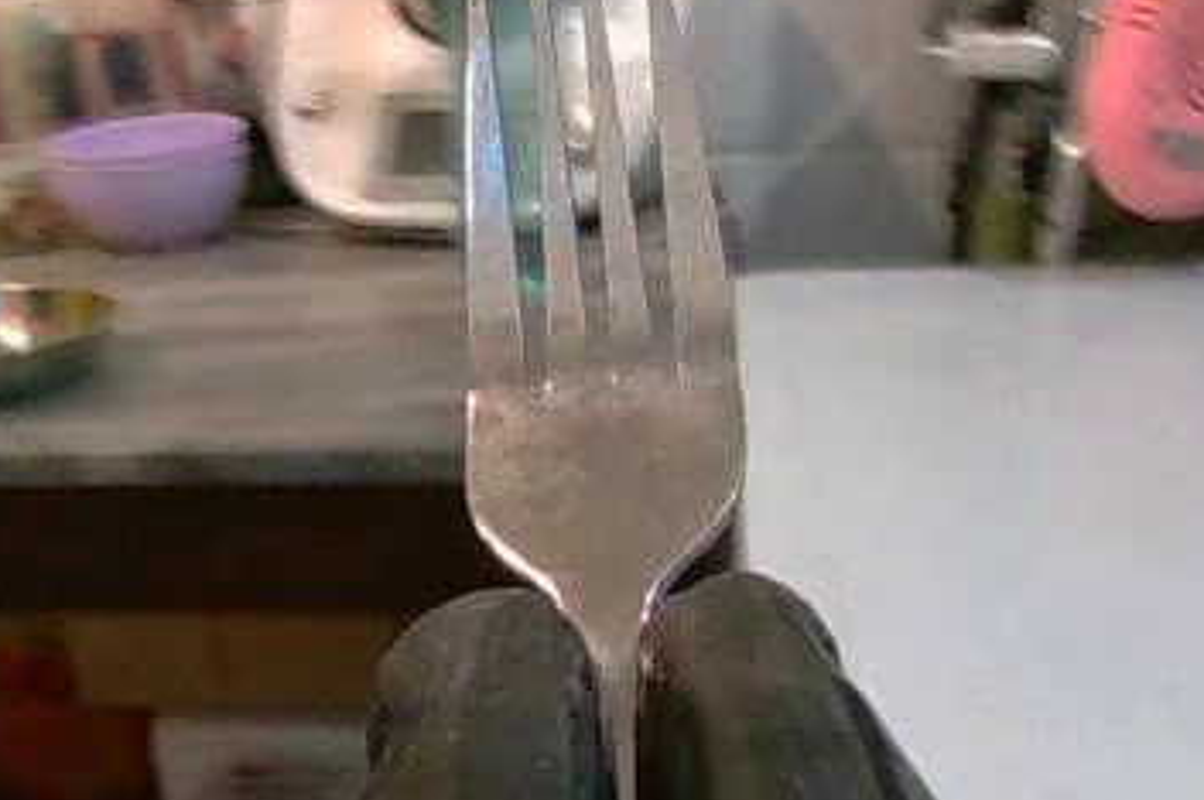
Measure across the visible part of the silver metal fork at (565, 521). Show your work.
Physical size ≈ 2.0 cm
Edge pixels: (477, 523), (723, 520)
Size in pixels = sqrt((723 - 477)^2 + (523 - 520)^2) = 246 px
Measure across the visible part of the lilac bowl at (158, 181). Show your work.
Physical size ≈ 12.8 cm
Edge pixels: (57, 193), (244, 172)
Size in pixels = sqrt((244 - 57)^2 + (193 - 172)^2) = 188 px
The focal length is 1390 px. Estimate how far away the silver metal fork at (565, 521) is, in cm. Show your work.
Depth = focal length * physical size / size in pixels = 1390 * 2.0 / 246 = 11.3 cm
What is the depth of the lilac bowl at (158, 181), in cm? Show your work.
Depth = focal length * physical size / size in pixels = 1390 * 12.8 / 188 = 94.6 cm
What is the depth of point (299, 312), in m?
0.810
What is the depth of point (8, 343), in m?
0.753
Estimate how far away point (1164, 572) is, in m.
0.447
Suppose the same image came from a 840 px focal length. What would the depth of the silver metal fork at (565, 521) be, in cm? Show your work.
Depth = focal length * physical size / size in pixels = 840 * 2.0 / 246 = 6.8 cm
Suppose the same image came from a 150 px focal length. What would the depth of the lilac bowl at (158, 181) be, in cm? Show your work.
Depth = focal length * physical size / size in pixels = 150 * 12.8 / 188 = 10.2 cm
